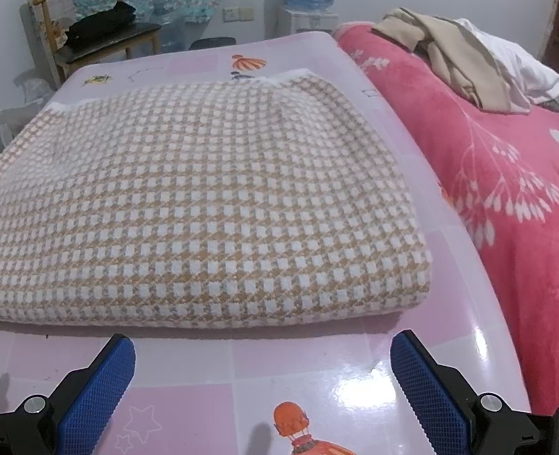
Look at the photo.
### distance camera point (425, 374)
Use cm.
Around 8.1 cm.

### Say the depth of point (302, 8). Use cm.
Around 134.9 cm.

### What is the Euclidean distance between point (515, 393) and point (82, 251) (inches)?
Around 13.2 in.

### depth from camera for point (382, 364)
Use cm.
Around 19.3 cm.

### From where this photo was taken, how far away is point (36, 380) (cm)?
Around 16.3 cm.

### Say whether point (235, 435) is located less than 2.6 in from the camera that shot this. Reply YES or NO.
NO.

